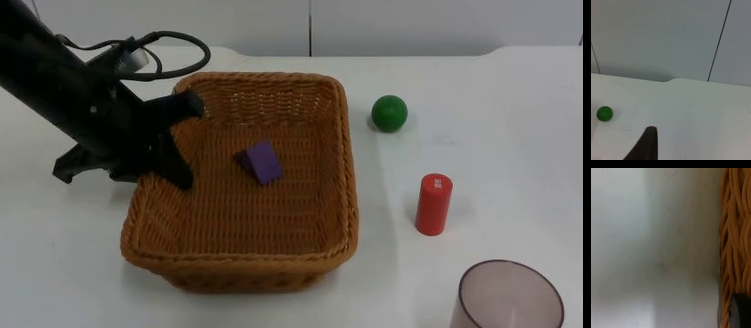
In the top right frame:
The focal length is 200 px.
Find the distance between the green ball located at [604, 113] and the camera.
around 57.6 centimeters
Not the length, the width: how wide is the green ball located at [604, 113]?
around 4.4 centimeters
